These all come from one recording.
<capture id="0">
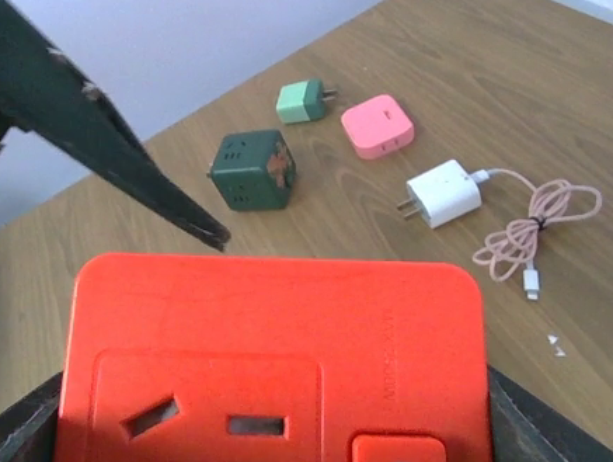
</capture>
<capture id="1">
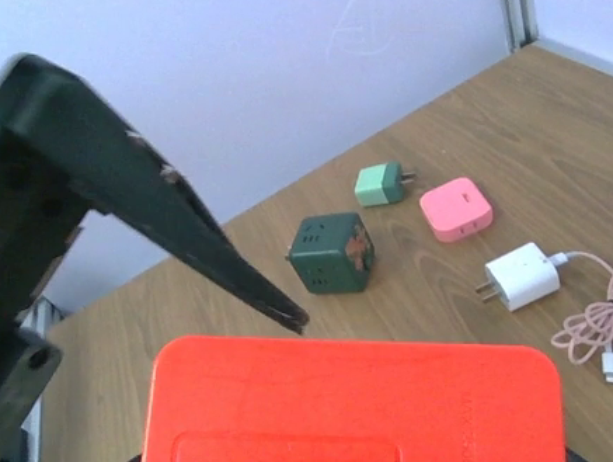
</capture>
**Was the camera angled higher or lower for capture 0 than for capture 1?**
Lower

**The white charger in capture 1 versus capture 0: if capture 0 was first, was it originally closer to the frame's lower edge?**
No

